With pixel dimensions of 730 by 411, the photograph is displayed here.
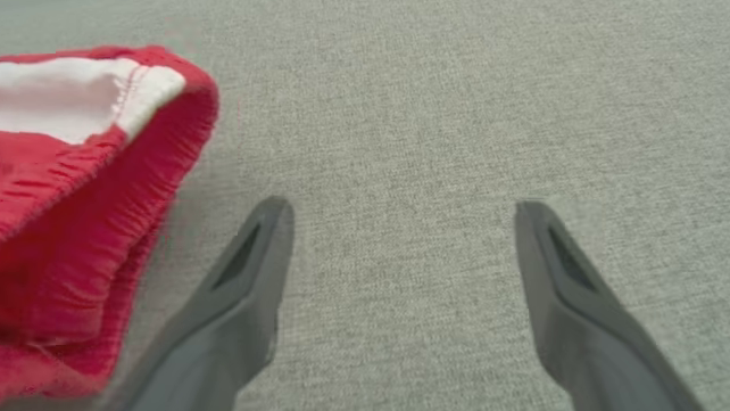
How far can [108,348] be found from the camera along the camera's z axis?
6.13 inches

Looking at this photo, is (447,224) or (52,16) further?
(52,16)

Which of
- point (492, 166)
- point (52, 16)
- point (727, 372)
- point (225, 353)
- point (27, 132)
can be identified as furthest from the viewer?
point (52, 16)

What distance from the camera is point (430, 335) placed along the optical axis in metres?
0.159

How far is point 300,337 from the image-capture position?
16.2 cm

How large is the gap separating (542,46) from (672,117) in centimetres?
6.7

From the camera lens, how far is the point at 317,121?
224 mm

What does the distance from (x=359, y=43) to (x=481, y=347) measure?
0.162 metres

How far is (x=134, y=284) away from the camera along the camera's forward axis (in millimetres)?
170

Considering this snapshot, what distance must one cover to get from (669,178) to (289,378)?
13.9cm

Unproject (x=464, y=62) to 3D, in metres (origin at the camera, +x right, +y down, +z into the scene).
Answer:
(0.044, -0.063, 0.244)

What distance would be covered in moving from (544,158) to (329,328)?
97 millimetres

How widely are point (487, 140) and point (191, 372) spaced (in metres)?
0.157

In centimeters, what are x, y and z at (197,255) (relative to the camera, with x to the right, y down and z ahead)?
(-5.4, 1.6, 18.3)

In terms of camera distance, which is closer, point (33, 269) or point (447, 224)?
point (33, 269)

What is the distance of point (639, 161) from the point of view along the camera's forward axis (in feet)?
0.634

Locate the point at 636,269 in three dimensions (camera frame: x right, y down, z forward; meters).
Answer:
(0.080, 0.019, 0.165)

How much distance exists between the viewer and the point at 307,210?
0.631 ft

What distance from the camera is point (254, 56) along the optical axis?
265 mm

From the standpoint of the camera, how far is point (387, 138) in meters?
0.213

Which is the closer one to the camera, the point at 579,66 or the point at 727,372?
the point at 727,372

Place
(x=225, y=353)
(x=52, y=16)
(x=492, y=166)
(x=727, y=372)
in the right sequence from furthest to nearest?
(x=52, y=16) > (x=492, y=166) > (x=727, y=372) > (x=225, y=353)

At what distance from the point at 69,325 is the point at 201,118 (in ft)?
0.216
